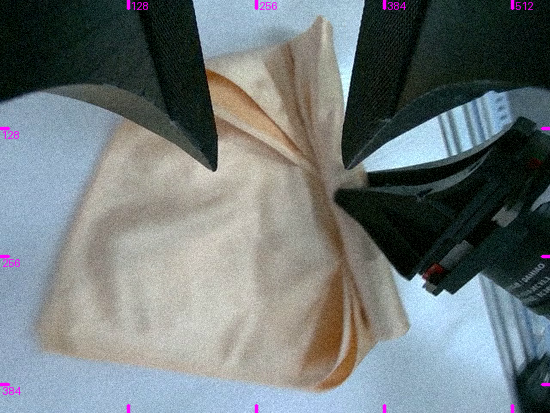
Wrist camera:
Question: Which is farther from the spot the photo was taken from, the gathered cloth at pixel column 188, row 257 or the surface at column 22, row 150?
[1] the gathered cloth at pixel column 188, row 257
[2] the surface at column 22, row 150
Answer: 1

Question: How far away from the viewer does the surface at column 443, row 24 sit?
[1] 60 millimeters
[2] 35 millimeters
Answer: 1

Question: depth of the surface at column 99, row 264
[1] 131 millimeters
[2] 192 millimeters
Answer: 2

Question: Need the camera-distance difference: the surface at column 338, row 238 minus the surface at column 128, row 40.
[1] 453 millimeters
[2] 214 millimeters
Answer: 2

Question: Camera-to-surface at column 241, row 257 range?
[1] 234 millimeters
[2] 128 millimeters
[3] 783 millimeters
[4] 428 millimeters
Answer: 1

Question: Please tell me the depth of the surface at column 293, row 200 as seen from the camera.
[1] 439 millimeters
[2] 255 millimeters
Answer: 2

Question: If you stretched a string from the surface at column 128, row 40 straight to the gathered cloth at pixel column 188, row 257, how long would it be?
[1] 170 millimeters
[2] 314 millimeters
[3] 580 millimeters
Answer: 1

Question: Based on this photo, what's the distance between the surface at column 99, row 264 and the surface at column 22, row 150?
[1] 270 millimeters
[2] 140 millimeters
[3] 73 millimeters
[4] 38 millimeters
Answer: 3

